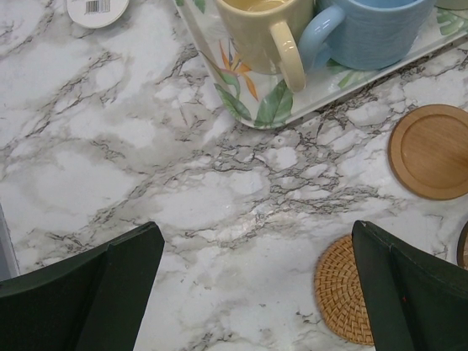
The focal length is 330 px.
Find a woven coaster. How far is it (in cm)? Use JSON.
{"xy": [341, 291], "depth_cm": 29.3}
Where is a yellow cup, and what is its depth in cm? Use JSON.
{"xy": [261, 19], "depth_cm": 23.9}
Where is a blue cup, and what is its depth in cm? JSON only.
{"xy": [379, 19], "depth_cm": 24.3}
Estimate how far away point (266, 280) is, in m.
0.31
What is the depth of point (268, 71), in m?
0.32
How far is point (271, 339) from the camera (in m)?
0.30
